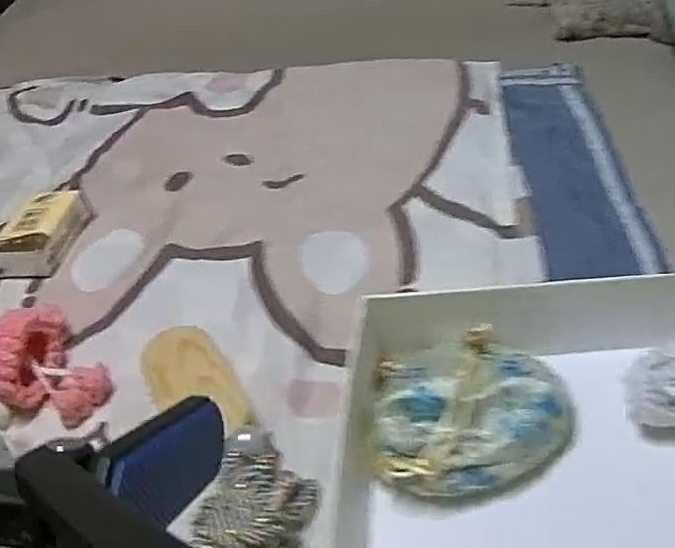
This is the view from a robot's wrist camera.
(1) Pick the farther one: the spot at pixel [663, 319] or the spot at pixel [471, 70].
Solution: The spot at pixel [471, 70].
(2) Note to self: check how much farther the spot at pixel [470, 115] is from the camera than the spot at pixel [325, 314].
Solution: 12.1 cm.
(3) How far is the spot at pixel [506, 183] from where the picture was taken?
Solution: 49.4 cm.
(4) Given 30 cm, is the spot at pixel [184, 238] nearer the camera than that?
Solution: No.
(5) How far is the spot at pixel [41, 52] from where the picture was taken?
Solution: 82.9 cm.
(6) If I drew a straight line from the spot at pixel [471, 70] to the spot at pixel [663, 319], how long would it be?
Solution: 33.9 cm.
